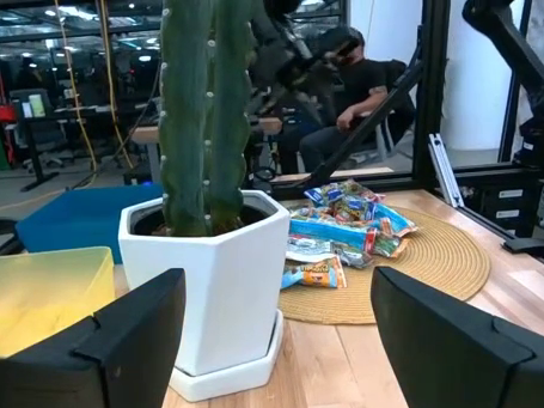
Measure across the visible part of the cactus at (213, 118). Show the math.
Actual size ≈ 6.3 cm
Endpoints: (161, 117), (247, 119)
Apparent size = sqrt((247 - 161)^2 + (119 - 117)^2) = 86 px
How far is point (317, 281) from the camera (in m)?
0.462
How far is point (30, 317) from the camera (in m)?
0.452
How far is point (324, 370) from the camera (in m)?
0.343
